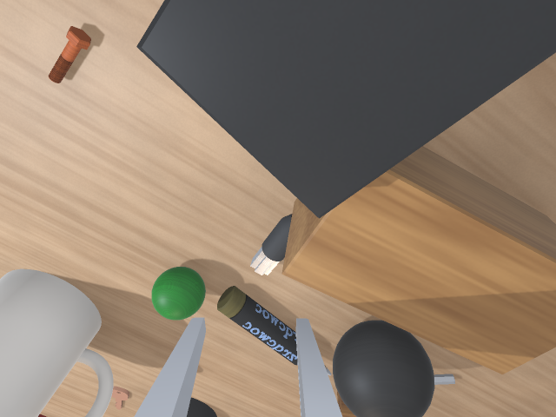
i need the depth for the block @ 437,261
Approx. 0.103 meters
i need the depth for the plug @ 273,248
Approx. 0.162 meters
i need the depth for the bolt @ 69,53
Approx. 0.129 meters
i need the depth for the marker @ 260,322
Approx. 0.196 meters
